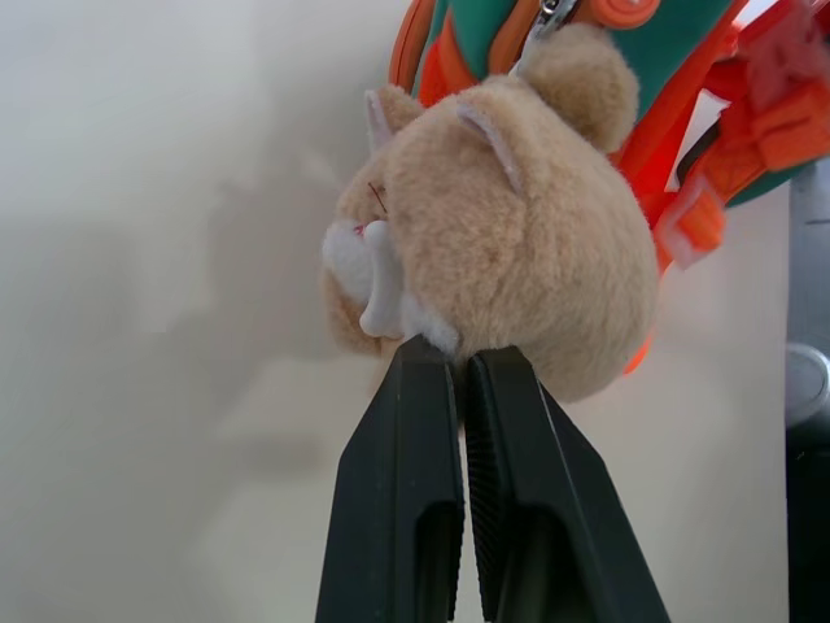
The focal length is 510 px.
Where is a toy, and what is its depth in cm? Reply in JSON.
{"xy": [519, 247], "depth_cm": 8.6}
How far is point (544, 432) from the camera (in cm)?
6.8
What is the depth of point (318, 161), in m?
0.257
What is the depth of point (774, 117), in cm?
20.0
